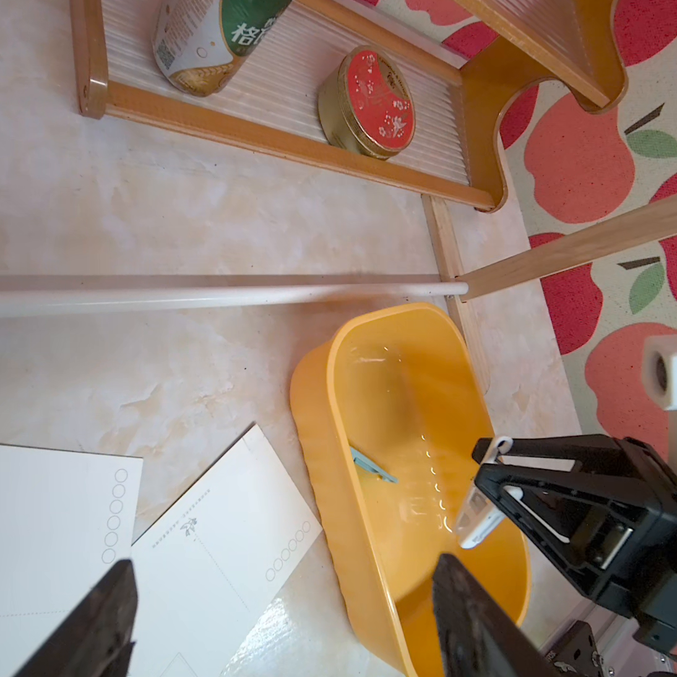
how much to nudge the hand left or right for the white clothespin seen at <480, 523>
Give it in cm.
12 cm right
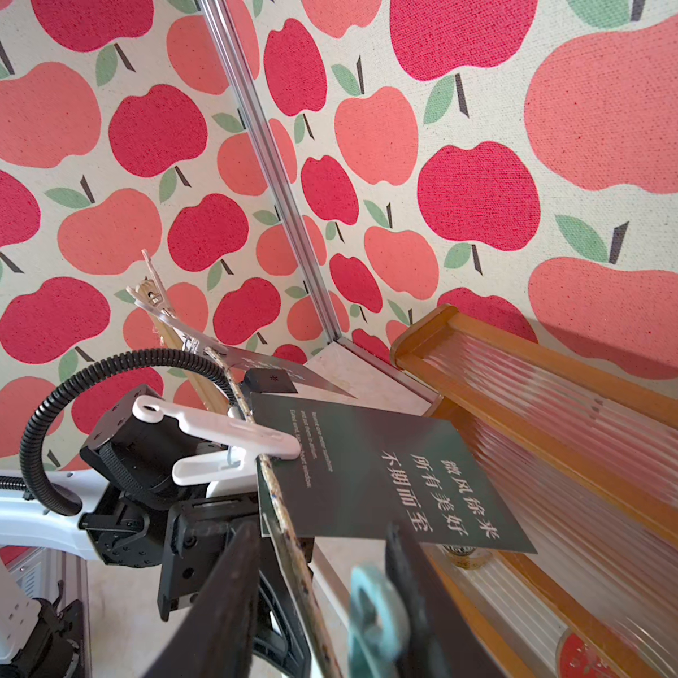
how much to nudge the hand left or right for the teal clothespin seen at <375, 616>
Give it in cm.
1 cm right
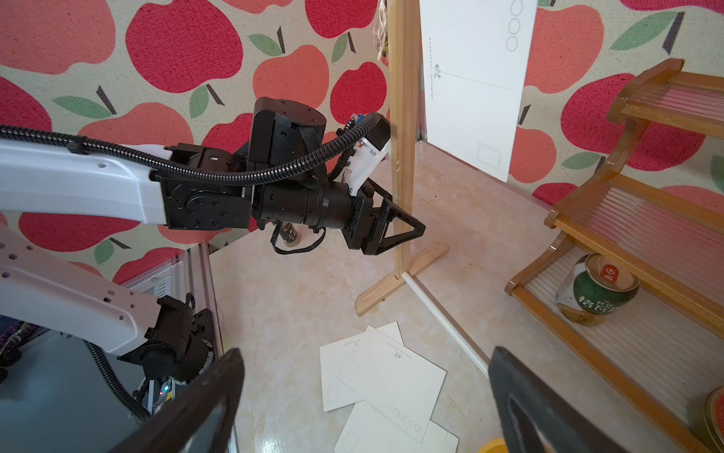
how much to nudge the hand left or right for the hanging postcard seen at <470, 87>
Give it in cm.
8 cm right
